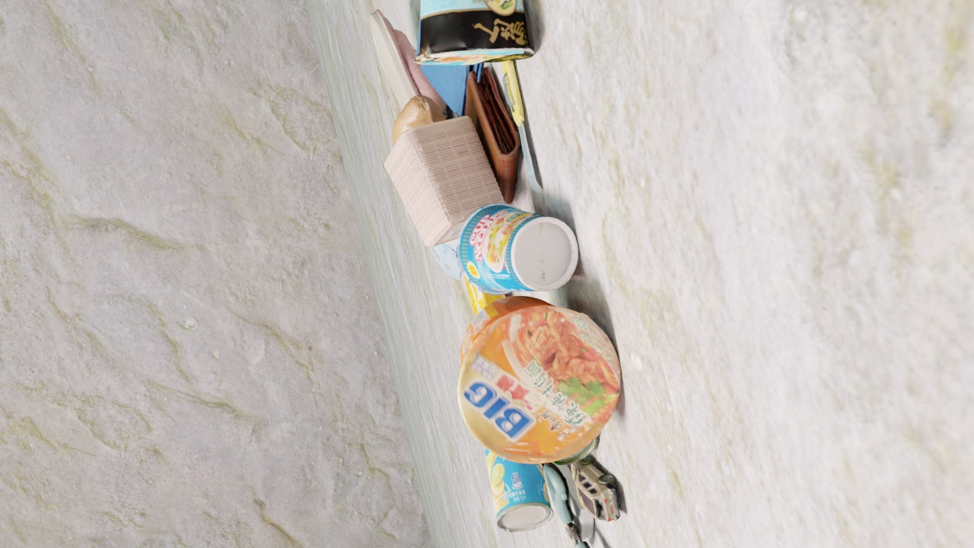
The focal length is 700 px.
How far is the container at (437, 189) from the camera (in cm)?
77.4
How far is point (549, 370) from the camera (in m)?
0.624
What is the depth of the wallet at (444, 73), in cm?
84.6
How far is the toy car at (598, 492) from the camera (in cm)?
74.5
